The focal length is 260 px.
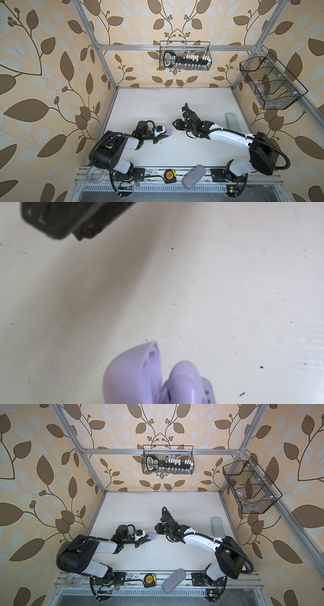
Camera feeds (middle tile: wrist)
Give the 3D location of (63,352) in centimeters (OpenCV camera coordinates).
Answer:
(-8.1, 3.8, 23.0)

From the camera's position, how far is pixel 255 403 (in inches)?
6.88

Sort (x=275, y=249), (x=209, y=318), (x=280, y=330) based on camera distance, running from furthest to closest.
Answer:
(x=275, y=249) > (x=209, y=318) > (x=280, y=330)

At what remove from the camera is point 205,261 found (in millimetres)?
278

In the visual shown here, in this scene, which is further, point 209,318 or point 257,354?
point 209,318

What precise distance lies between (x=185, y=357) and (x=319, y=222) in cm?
23.9

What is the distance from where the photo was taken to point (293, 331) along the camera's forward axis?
8.05 inches

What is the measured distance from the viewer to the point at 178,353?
0.210 m

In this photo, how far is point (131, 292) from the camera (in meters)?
0.265

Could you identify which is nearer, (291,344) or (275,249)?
(291,344)

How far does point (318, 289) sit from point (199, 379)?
20.1 centimetres

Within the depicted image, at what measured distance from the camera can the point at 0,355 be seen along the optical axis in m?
0.240

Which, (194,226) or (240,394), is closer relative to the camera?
(240,394)

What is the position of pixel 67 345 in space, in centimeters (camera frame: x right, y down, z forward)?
(-8.0, 3.4, 23.4)

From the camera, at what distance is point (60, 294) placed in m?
0.279

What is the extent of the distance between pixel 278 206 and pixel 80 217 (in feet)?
1.064

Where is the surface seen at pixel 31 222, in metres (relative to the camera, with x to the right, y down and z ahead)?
(-0.043, -0.026, 0.089)

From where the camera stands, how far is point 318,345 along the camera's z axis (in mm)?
193

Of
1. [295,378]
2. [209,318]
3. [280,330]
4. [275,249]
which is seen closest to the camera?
[295,378]

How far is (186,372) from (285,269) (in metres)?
0.214

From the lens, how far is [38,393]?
21.0 centimetres

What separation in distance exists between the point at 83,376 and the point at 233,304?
13.9 cm

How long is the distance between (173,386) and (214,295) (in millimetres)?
172
